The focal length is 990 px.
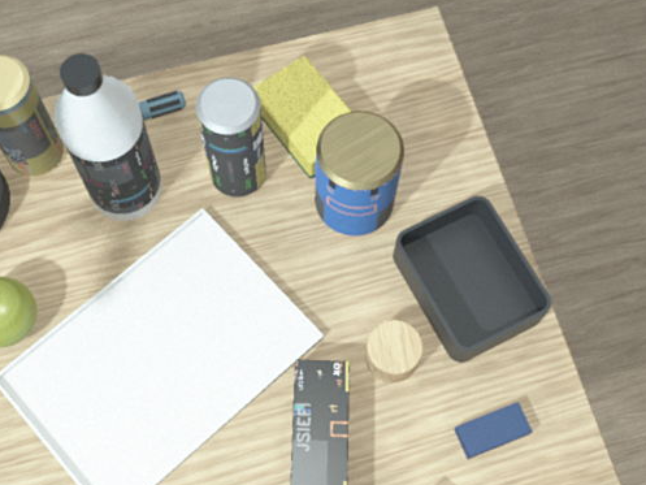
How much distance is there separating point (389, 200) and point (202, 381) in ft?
0.743

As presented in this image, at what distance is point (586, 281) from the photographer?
1864 mm

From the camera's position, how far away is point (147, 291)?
34.97 inches

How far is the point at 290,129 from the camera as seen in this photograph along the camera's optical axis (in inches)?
36.00

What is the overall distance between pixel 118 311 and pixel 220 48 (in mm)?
1245

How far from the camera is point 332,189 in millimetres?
834

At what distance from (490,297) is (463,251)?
4.9cm

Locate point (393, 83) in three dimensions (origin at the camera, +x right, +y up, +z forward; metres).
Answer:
(0.069, 0.156, 0.975)

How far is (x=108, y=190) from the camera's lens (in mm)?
854

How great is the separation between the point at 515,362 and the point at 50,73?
4.658 feet

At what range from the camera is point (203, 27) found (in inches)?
80.91

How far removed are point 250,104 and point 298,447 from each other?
0.928ft

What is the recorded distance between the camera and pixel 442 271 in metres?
0.901

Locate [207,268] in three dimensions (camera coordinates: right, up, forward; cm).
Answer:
(-10.5, -2.4, 89.7)

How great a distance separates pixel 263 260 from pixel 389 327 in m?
0.137

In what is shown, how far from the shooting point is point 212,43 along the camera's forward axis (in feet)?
6.698

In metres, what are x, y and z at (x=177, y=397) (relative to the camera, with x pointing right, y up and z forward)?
(-0.126, -0.134, 0.854)

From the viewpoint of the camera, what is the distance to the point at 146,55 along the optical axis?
6.655ft
